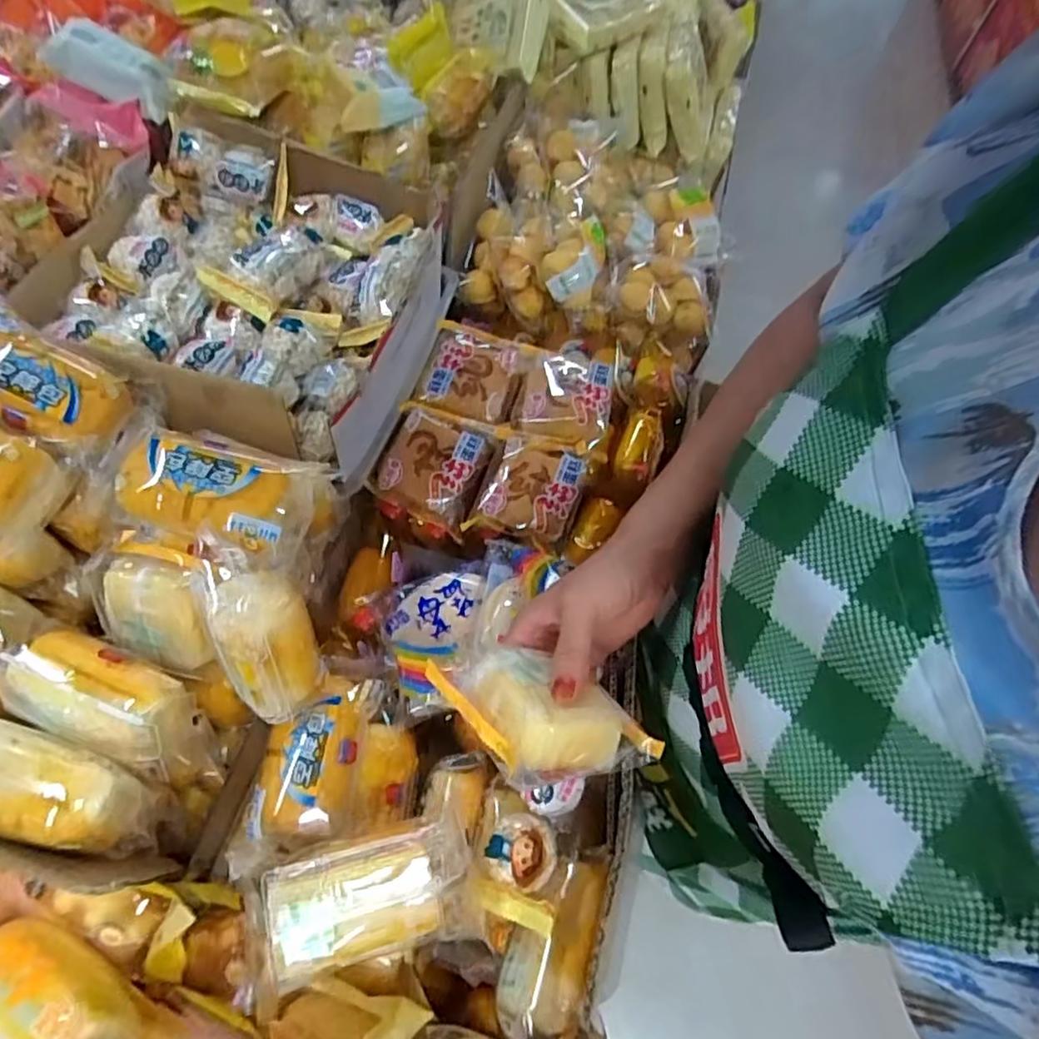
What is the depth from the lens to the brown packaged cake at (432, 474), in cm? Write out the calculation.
Edges: (457, 422), (416, 533)
Real span parallel to the image plane ≈ 10.9 cm
Span in pixels = sqrt((457 - 416)^2 + (533 - 422)^2) = 118 px
Focal length ≈ 650 px
Depth = focal length * real span / span in pixels = 650 * 10.9 / 118 = 60.0 cm
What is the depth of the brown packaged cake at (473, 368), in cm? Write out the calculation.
Edges: (428, 359), (519, 390)
Real span parallel to the image plane ≈ 9.1 cm
Span in pixels = sqrt((519 - 428)^2 + (390 - 359)^2) = 96 px
Depth = focal length * real span / span in pixels = 650 * 9.1 / 96 = 61.6 cm
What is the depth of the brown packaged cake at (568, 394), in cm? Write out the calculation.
Edges: (520, 386), (611, 410)
Real span parallel to the image plane ≈ 8.8 cm
Span in pixels = sqrt((611 - 520)^2 + (410 - 386)^2) = 94 px
Depth = focal length * real span / span in pixels = 650 * 8.8 / 94 = 60.9 cm
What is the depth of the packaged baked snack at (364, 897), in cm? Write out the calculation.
Edges: (255, 938), (470, 868)
Real span parallel to the image plane ≈ 13.7 cm
Span in pixels = sqrt((470 - 255)^2 + (938 - 868)^2) = 226 px
Depth = focal length * real span / span in pixels = 650 * 13.7 / 226 = 39.4 cm
